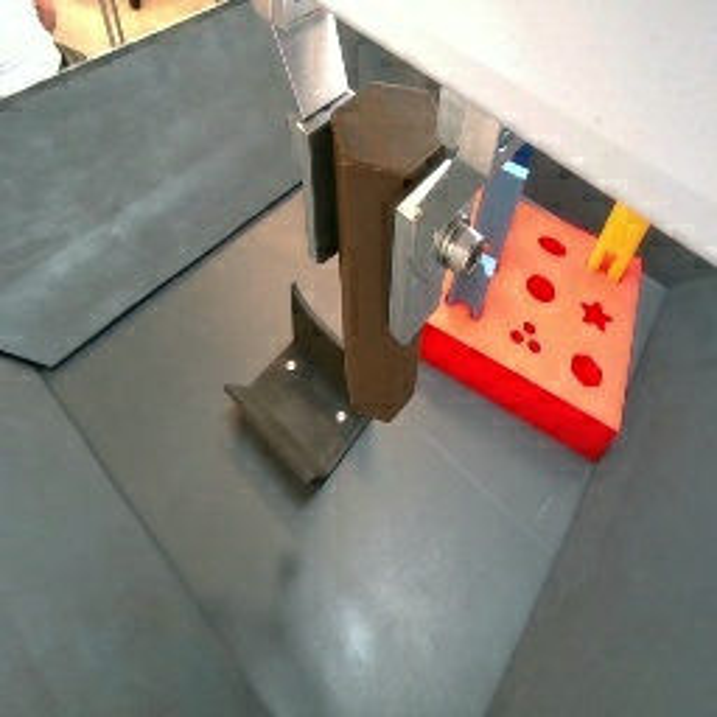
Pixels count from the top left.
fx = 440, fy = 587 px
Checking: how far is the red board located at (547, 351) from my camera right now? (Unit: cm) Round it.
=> 48 cm
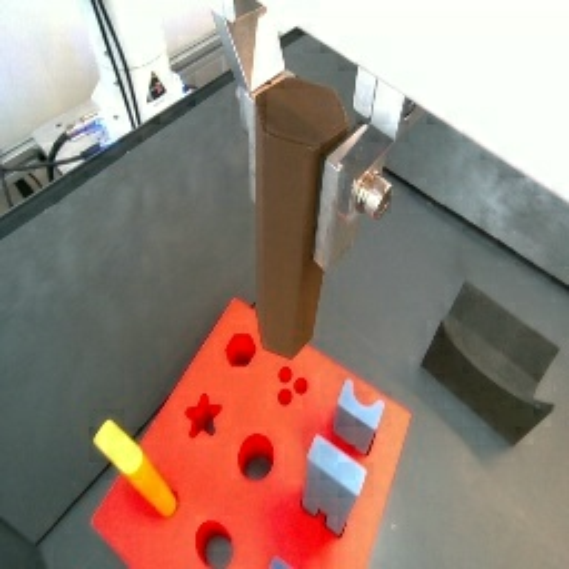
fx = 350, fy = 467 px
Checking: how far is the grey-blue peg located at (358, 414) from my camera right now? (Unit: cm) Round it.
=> 32 cm
